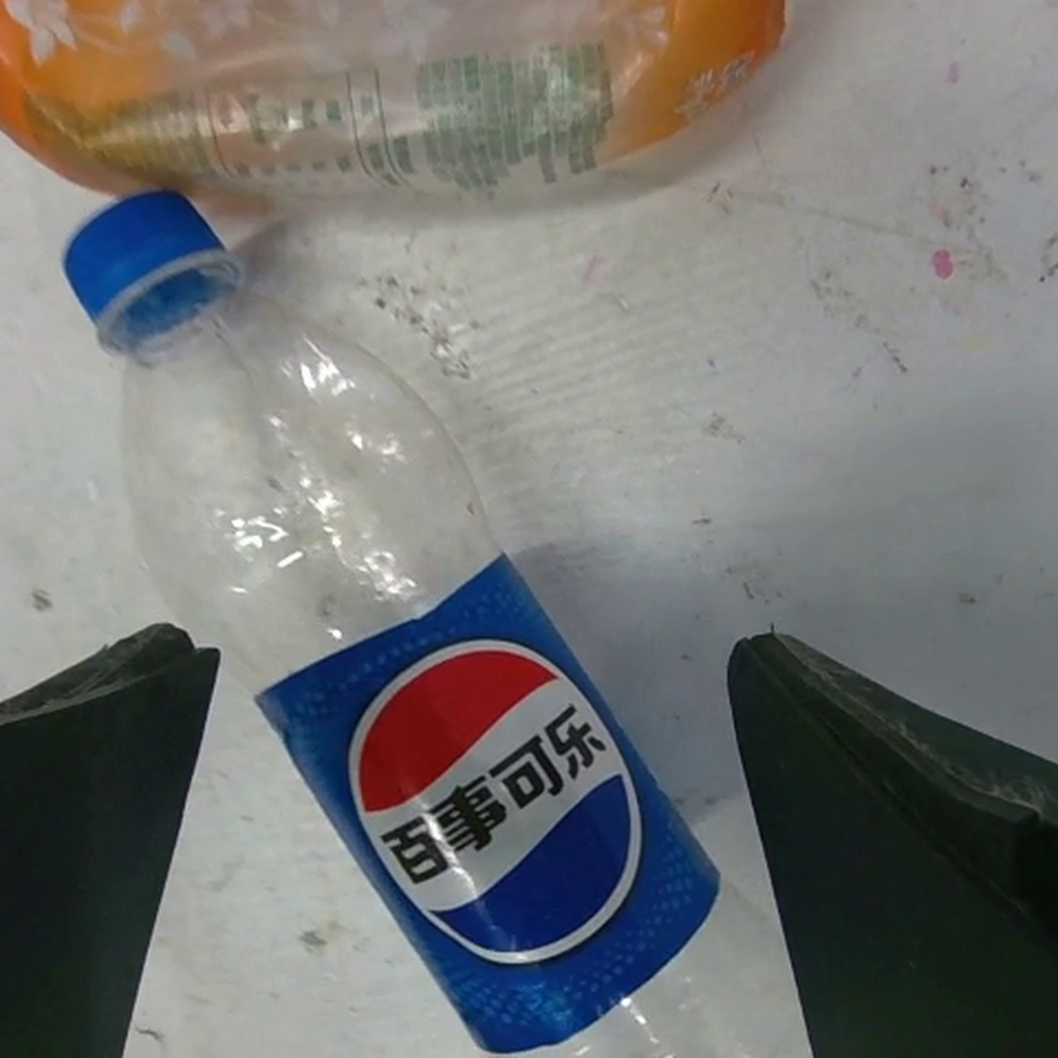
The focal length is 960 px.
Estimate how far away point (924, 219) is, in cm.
18.4
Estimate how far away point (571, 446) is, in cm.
20.5
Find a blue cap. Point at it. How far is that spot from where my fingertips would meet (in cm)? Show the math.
Where the fingertips would meet: at (465, 645), depth ≈ 14.9 cm
Blue cap: at (150, 230), depth ≈ 18.1 cm
Forward = object depth − fingertip depth = 18.1 − 14.9 = 3.2 cm
Right of the fingertips ≈ -6.0 cm
Down from the fingertips ≈ -7.5 cm
Total distance = √(forward² + right² + down²) = √(3.2² + (-6.0)² + (-7.5)²) = 10.1 cm
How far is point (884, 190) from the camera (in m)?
0.186
